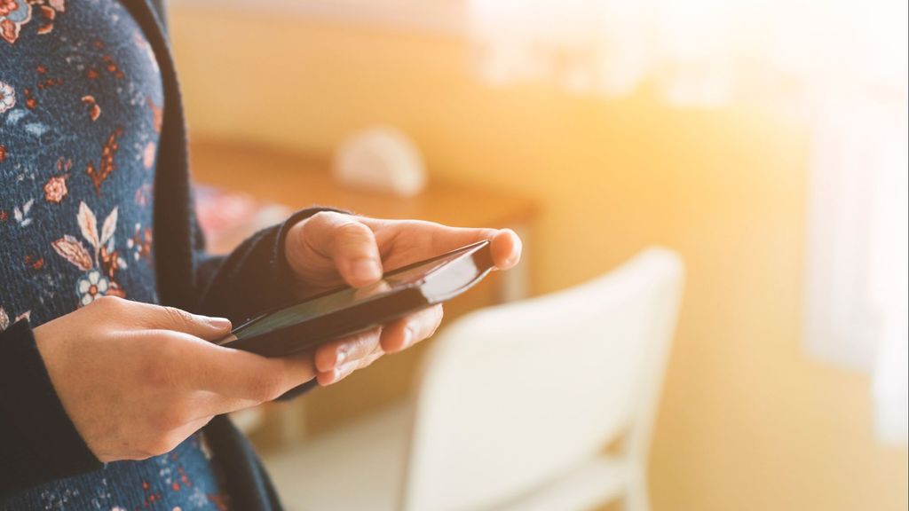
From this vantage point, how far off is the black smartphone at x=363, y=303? 65 centimeters
